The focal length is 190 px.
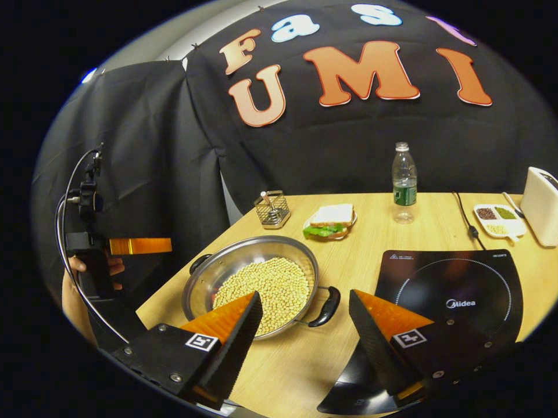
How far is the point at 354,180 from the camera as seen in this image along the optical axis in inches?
27.72

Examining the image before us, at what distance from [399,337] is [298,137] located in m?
0.763

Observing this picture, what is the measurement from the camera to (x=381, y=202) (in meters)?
0.554

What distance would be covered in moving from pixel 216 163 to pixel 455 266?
97.9cm

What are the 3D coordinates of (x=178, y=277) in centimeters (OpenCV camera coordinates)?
(-31.5, 22.9, 46.7)

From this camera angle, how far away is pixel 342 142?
2.092 feet

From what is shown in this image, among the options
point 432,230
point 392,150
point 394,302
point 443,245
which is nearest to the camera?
point 394,302

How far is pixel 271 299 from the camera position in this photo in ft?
0.984

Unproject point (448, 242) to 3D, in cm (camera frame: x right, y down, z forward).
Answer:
(38.2, 8.6, 28.2)

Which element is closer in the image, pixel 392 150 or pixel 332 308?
pixel 332 308

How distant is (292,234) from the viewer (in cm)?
53.7

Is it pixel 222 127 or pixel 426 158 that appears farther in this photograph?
pixel 222 127

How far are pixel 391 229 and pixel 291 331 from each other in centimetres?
36.4

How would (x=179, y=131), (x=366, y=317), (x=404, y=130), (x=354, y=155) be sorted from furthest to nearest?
(x=179, y=131) > (x=354, y=155) > (x=404, y=130) > (x=366, y=317)

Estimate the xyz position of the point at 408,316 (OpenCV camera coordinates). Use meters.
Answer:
(0.078, 0.077, 0.075)

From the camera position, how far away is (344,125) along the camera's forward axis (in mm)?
593

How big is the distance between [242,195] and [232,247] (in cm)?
56.2

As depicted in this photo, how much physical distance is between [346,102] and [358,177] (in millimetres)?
345

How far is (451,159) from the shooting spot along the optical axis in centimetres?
41.8

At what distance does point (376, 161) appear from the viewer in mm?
610

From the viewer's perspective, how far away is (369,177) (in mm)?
664

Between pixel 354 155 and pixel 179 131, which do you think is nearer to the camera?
pixel 354 155

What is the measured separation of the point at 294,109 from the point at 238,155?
372 mm
